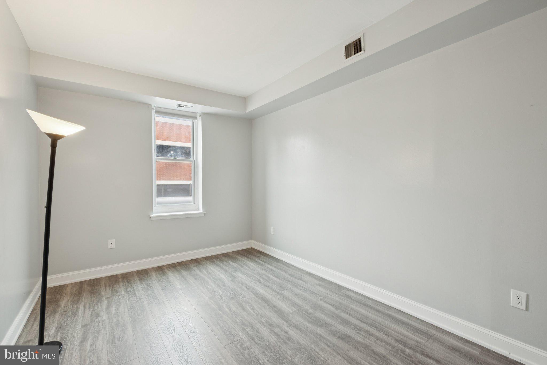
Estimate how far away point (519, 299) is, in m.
1.66
